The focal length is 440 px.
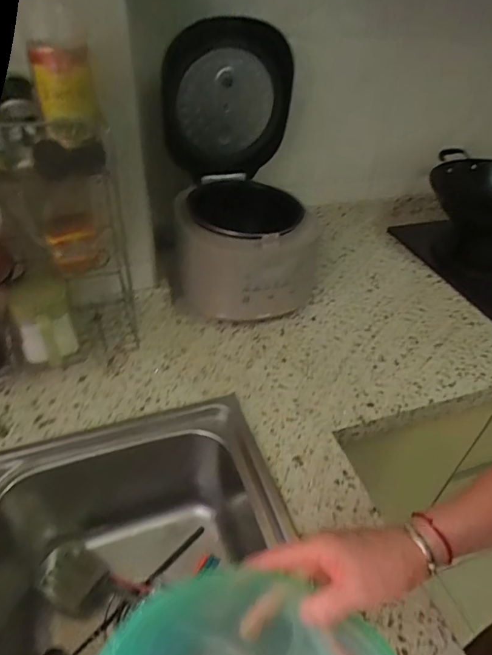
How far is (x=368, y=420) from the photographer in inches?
25.29

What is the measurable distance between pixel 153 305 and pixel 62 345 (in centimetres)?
20.9

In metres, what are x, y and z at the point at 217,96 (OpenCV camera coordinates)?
(-0.049, -0.399, 0.754)

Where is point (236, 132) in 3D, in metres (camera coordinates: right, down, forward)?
(-0.017, -0.363, 0.816)

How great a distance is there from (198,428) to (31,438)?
0.22 m

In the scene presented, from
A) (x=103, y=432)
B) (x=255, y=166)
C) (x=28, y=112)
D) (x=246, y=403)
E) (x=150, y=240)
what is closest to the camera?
(x=28, y=112)

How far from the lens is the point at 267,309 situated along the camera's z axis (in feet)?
2.47

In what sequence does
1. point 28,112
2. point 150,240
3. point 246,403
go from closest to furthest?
point 28,112
point 246,403
point 150,240

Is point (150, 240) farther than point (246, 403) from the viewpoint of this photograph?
Yes

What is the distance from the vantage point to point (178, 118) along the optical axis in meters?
0.75

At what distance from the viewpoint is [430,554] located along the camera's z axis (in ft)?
1.10

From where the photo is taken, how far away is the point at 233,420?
0.62 meters

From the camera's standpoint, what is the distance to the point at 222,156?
0.85 metres

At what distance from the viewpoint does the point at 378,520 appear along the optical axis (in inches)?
20.37

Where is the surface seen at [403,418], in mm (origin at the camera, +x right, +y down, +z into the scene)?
(239, 138, 661)

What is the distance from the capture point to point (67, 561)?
0.64m

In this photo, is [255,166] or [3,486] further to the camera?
[255,166]

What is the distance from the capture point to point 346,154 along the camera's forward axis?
42.98 inches

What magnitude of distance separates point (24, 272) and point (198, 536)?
0.48 metres

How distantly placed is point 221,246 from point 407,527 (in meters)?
0.46

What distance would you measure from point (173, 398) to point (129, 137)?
37.8cm

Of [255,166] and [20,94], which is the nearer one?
[20,94]

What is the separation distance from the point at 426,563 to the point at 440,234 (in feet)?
2.80
